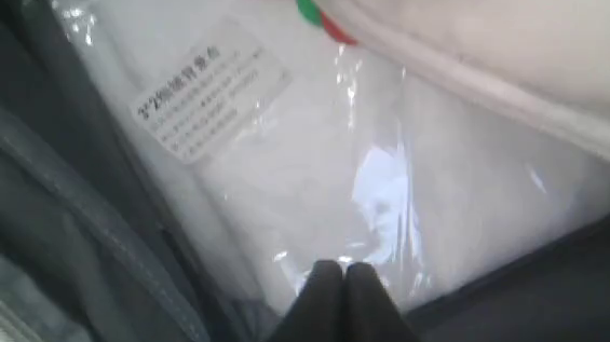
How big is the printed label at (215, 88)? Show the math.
Actual size ≈ 5.1 cm
Edges: (156, 141), (263, 46)
Apparent size = √((263 - 156)² + (141 - 46)²) = 143 px
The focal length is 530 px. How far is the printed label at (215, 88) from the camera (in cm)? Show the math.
Depth = focal length · actual size / apparent size = 530 · 5.1 / 143 = 18.9 cm
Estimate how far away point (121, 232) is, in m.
0.162
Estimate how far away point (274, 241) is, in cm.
19.7
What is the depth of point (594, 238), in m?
0.202
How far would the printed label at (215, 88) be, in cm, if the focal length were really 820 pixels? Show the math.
Depth = focal length · actual size / apparent size = 820 · 5.1 / 143 = 29.2 cm
